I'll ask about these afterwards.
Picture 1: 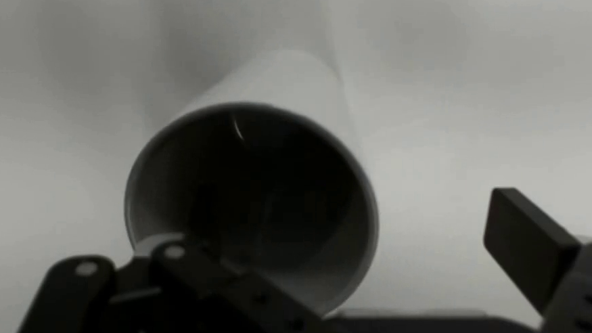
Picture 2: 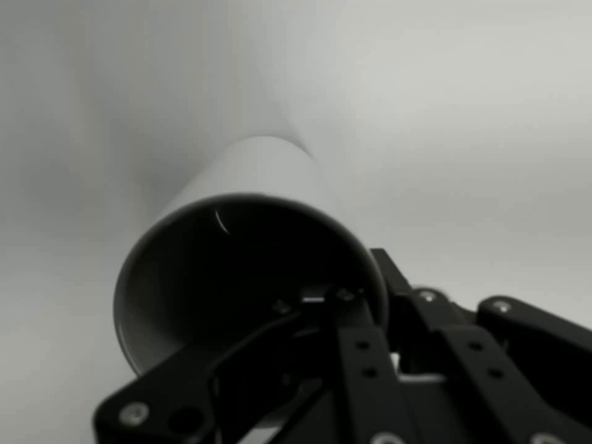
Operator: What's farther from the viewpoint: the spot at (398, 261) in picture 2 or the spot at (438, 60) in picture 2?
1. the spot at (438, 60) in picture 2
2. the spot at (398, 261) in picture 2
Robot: 2
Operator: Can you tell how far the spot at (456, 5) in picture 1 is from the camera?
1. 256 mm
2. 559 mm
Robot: 1
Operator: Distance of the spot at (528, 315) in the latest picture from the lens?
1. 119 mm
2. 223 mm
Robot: 1
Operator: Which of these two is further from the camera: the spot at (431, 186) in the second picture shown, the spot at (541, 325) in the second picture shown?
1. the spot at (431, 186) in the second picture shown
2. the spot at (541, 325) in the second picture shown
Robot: 1
